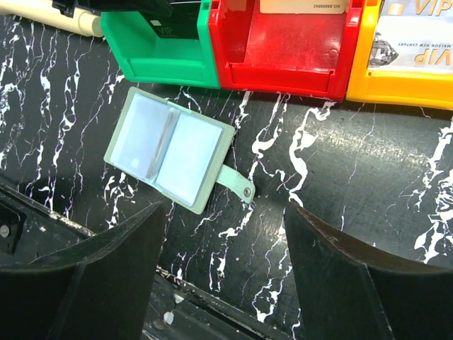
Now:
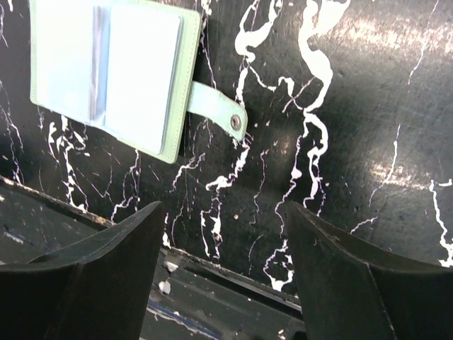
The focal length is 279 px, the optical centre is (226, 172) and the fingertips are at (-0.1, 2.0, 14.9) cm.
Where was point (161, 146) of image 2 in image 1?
[193, 201]
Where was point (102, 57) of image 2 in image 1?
[166, 141]
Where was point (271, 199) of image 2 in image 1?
[263, 247]
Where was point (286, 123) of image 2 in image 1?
[278, 197]
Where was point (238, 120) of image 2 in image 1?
[249, 190]
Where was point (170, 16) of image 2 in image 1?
[216, 126]
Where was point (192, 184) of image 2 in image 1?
[209, 232]
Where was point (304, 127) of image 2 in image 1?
[288, 201]
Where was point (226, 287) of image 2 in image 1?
[220, 319]
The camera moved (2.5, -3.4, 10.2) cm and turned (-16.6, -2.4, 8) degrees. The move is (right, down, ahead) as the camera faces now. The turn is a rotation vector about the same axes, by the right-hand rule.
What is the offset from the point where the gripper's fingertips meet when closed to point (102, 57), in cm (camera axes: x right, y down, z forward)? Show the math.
Match in image 1: (166, 141)
Lens distortion: small
Corrected for the turn = (166, 141) rotated by (16.6, 2.4, -8) degrees = (164, 64)
Shift in x = 164 − 102 = 62 px
Pixels from centre = 164 − 226 = -62 px
Depth = (focal length × move right − pixels from centre × move ahead) / shift = (279 × 2.5 − (-62) × 10.2) / 62 = (697.5 − (-632.4)) / 62 = 1329.9 / 62 = 21.5 cm
Right of the camera ≈ -9.7 cm
Down from the camera ≈ -9.0 cm
From the fingertips = (right, down, depth) − fingertips = (-9.7, -9.0, 21.5) − (-0.1, 2.0, 14.9) = (-9.6, -11.0, 6.6) cm
Between the fingers? no
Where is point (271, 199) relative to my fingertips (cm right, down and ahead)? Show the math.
Match in image 1: (263, 247)
Lens distortion: small
Corrected for the turn = (263, 247) rotated by (16.6, 2.4, -8) degrees = (278, 158)
Shift in y = 158 − 199 = -41 px
Pixels from centre = 158 − 172 = -14 px
Depth = (focal length × move down − pixels from centre × move ahead) / shift = (279 × (-3.4) − (-14) × 10.2) / (-41) = (-948.6 − (-142.8)) / (-41) = -805.8 / (-41) = 19.7 cm
Right of the camera = (x − centre x) × depth / focal length = (271 − 226) × 19.7 / 279 = 3.2 cm
Down from the camera = (y − centre y) × depth / focal length = (199 − 172) × 19.7 / 279 = 1.9 cm
From the fingertips = (right, down, depth) − fingertips = (3.2, 1.9, 19.7) − (-0.1, 2.0, 14.9) = (3.3, -0.1, 4.8) cm
Between the fingers? no
